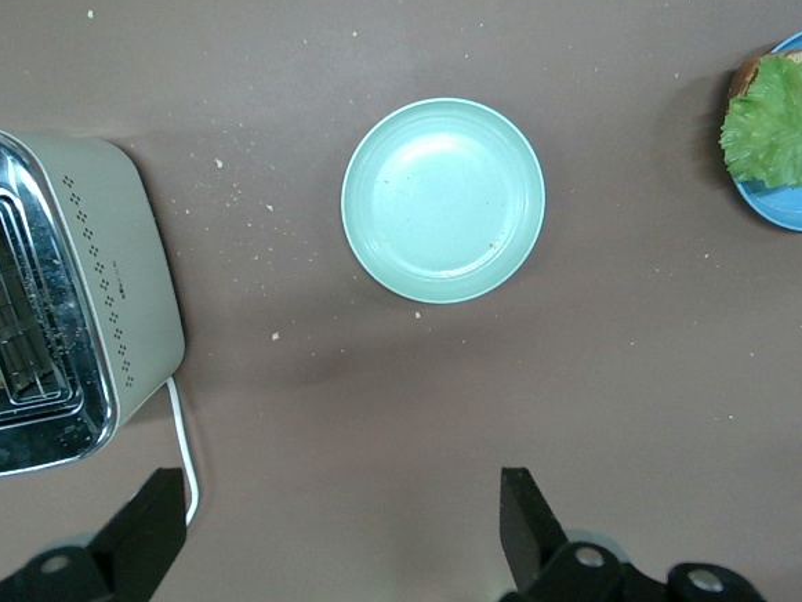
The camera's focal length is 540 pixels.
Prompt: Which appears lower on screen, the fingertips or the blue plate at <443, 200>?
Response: the fingertips

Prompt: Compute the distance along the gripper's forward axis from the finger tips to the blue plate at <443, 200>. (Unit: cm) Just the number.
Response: 38.5

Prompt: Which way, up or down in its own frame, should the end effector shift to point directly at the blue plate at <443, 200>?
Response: up

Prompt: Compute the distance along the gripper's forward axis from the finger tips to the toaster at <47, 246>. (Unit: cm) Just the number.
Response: 20.2

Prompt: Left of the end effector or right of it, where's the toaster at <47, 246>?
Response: left

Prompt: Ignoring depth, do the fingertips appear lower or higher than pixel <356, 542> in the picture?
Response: higher

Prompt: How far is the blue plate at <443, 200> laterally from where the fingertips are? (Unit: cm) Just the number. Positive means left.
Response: -7.5

